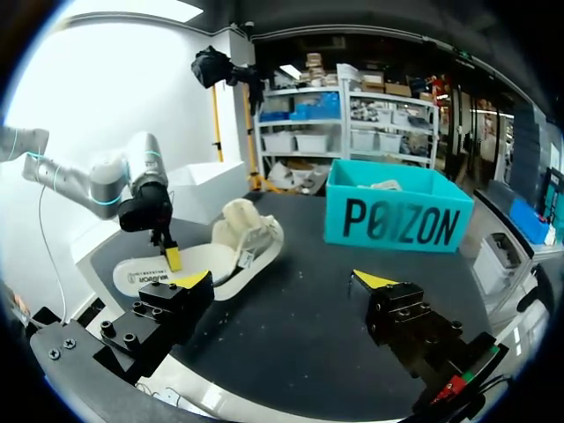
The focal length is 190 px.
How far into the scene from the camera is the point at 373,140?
6.494 feet

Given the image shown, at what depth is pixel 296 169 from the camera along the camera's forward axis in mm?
2725

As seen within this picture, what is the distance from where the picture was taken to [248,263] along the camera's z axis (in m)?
0.360

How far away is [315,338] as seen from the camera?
0.240 m

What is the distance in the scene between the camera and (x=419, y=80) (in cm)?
145.1

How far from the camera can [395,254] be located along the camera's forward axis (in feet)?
1.284

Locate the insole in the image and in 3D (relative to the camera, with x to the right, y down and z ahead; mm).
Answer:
[155, 272], at (-206, 103, 237)

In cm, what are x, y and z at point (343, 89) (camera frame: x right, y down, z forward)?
(72.2, -144.4, 183.4)

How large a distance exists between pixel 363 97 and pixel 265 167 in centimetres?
181.9

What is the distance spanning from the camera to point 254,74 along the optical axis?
5.944ft

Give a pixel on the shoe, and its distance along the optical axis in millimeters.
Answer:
(244, 233), 350 millimeters

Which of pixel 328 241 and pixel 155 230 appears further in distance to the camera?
pixel 328 241

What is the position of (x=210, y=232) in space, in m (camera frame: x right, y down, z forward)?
(-0.229, 0.073, 0.550)

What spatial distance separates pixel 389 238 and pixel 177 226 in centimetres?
66.0

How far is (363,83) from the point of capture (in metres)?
1.735

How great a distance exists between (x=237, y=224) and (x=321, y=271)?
212 millimetres

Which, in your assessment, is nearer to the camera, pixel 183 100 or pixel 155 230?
pixel 155 230

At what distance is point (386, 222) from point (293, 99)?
2.695 meters

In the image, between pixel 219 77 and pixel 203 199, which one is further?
pixel 219 77
